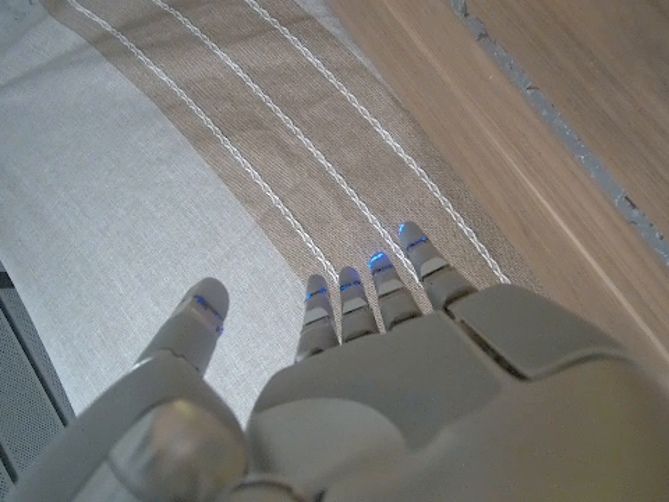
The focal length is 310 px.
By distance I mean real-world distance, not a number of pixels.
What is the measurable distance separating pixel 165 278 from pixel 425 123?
21.01 inches

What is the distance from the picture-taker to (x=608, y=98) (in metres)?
0.202

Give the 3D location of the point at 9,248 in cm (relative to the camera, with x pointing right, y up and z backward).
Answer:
(-68.4, 0.4, -69.2)

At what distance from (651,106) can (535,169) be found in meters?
0.136

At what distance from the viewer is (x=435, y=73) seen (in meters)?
0.375

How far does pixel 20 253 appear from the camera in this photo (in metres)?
0.686

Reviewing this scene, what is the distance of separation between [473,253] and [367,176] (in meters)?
0.211

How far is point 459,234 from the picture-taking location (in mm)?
503

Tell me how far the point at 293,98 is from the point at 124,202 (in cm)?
38.7

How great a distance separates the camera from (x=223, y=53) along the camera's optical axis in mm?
619

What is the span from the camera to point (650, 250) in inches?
9.53

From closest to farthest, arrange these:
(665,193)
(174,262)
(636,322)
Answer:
(665,193)
(636,322)
(174,262)

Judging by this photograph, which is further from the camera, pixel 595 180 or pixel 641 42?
pixel 595 180

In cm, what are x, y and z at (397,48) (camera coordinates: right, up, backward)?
(8.6, 25.1, -42.2)

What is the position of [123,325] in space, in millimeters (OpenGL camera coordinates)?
(-404, -132, -617)

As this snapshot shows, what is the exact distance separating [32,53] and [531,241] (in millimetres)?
1082

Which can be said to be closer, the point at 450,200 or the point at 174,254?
the point at 450,200

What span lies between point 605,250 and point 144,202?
2.387ft

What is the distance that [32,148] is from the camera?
71.5cm

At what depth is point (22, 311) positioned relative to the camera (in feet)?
4.278

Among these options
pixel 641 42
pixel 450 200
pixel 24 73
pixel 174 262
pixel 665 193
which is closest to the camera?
pixel 641 42

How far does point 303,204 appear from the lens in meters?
0.557

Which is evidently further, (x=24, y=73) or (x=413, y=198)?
(x=24, y=73)
